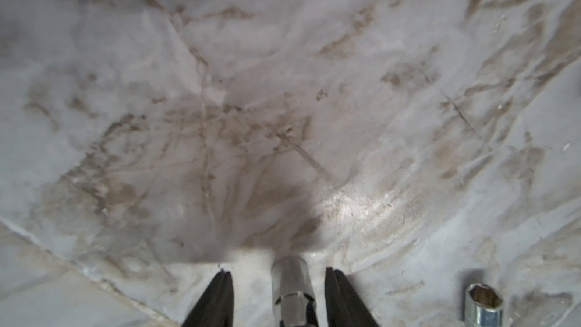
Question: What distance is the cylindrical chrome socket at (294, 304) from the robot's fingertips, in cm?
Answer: Looks like 0.9 cm.

